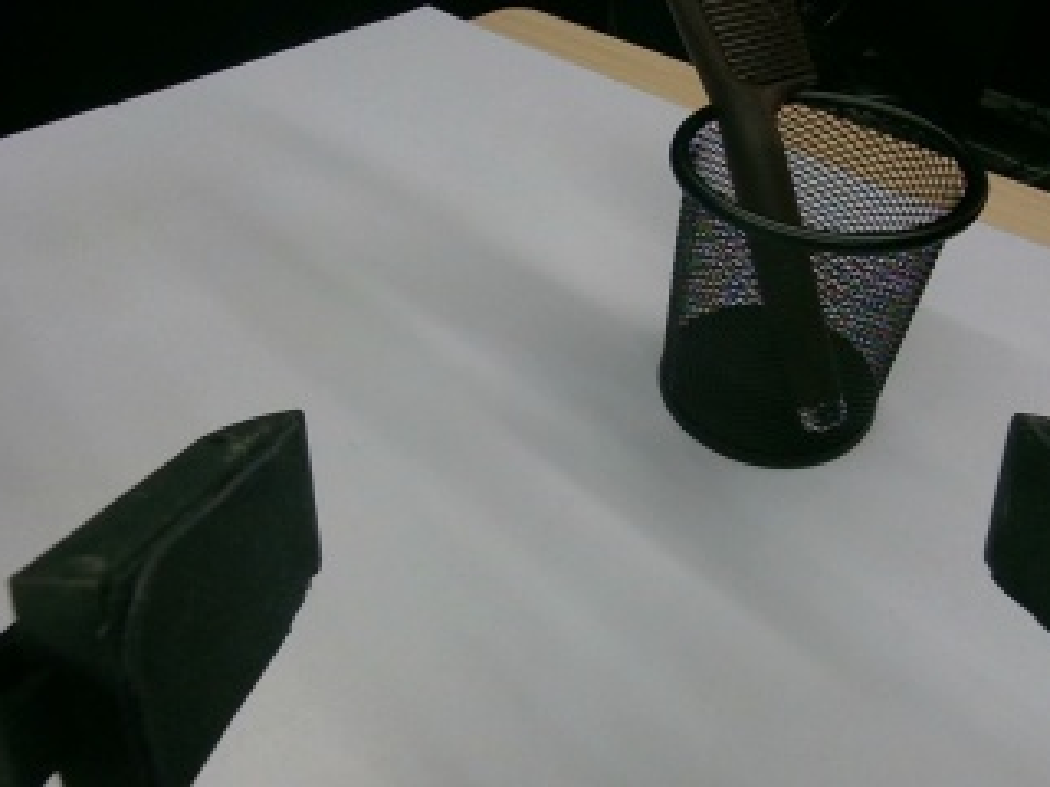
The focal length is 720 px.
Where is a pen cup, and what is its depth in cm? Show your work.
Position in the image: (890, 178)
Endpoints: (815, 463), (832, 96)
Size in the image = sqrt((832 - 815)^2 + (463 - 96)^2) = 367 px
Physical size ≈ 12.3 cm
Distance from the camera = focal length * physical size / size in the image = 720 * 12.3 / 367 = 24.1 cm
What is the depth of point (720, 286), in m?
0.210
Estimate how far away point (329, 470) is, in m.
0.250
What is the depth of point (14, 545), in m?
0.227
